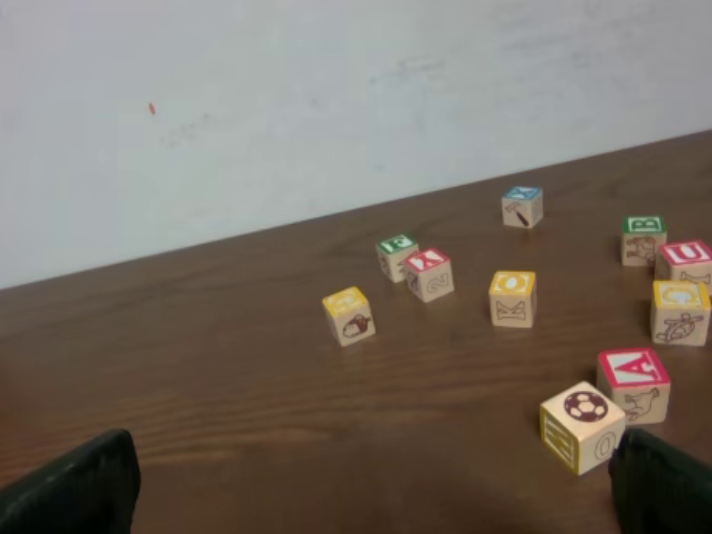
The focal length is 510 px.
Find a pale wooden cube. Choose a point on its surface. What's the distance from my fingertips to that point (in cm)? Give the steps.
Where the fingertips would meet: pixel (364, 458), depth ≈ 9.5 cm
Pale wooden cube: pixel (580, 416), depth ≈ 25.6 cm
Forward = object depth - fingertip depth = 25.6 - 9.5 = 16.1 cm
Right of the fingertips ≈ 10.9 cm
Down from the fingertips ≈ 3.6 cm
Distance = √(forward² + right² + down²) = √(16.1² + 10.9² + 3.6²) = 19.8 cm
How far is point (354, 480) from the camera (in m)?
0.291
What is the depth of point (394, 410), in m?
0.330
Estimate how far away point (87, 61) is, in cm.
51.6
